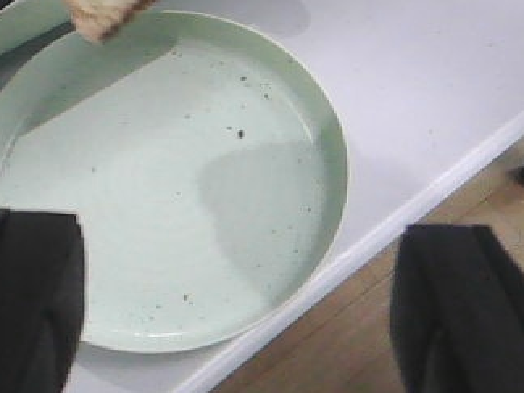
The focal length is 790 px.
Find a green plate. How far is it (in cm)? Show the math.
Pixel: (191, 145)
Edges: (51, 44), (281, 303)
Span in pixels = √((281 - 51)² + (303 - 44)²) = 346 px
True span ≈ 18.0 cm
Depth = focal length · true span / span in pixels = 790 · 18.0 / 346 = 41.1 cm
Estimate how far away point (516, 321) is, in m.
0.089
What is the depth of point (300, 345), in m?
1.126
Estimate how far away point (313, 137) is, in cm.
41.5
